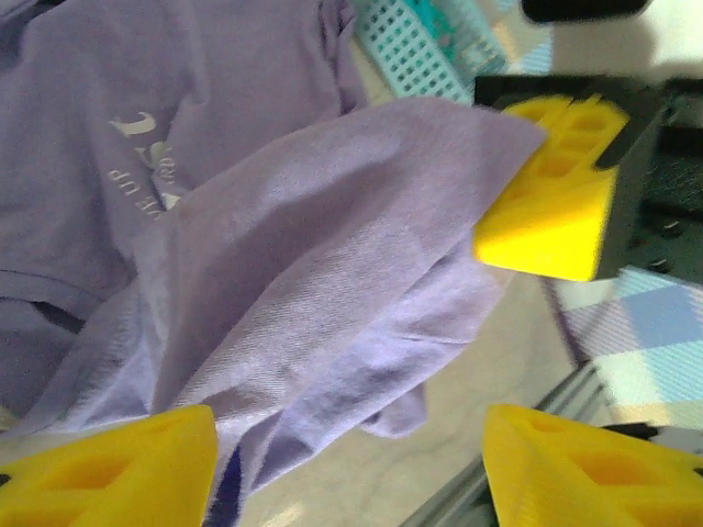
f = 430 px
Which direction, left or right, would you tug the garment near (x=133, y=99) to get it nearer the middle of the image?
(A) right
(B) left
(A)
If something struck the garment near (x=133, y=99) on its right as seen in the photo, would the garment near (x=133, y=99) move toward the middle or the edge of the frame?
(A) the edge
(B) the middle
(A)
